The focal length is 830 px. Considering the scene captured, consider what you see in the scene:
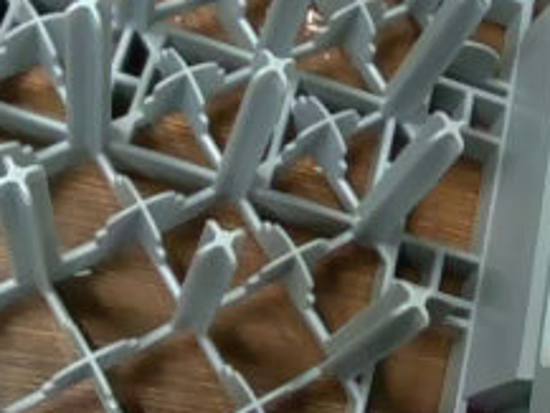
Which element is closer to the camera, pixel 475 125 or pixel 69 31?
pixel 69 31

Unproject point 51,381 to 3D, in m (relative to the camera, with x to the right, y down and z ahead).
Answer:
(-0.069, 0.054, 0.255)

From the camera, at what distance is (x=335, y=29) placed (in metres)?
0.32

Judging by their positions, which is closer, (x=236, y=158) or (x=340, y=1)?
(x=236, y=158)

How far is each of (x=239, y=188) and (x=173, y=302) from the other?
0.05 metres

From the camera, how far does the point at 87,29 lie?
0.23 metres

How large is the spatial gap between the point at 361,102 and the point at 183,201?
8.2 centimetres

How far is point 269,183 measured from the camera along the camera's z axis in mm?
306

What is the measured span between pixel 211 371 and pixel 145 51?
0.399ft

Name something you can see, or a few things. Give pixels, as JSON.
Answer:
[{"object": "rack", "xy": [140, 201]}]

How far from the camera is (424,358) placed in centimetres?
30.0

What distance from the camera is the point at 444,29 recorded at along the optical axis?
0.879 feet

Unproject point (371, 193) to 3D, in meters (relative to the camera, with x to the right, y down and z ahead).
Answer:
(0.033, -0.004, 0.282)

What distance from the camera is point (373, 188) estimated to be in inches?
12.11

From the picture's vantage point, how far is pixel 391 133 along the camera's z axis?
32.0 cm

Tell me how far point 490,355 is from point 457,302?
29 mm

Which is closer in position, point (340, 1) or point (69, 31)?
point (69, 31)

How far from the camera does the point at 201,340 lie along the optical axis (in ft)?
0.90
